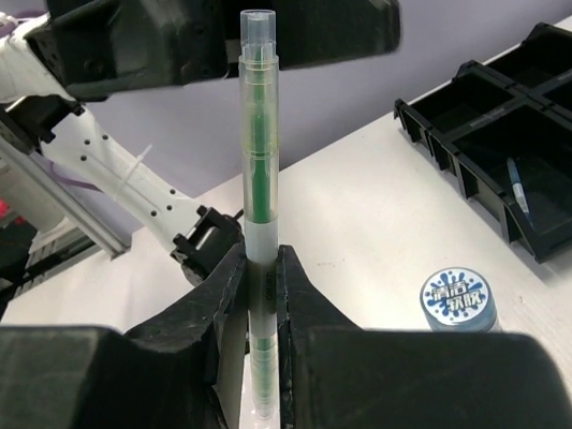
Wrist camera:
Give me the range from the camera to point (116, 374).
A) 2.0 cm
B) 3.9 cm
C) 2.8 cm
B) 3.9 cm
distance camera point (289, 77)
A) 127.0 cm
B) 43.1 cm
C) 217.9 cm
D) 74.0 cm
D) 74.0 cm
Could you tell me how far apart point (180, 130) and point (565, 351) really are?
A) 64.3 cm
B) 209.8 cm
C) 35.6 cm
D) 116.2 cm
A) 64.3 cm
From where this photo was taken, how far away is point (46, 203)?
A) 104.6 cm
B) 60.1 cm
A) 104.6 cm
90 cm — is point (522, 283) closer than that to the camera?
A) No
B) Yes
B) Yes
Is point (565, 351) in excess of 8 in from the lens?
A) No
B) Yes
B) Yes
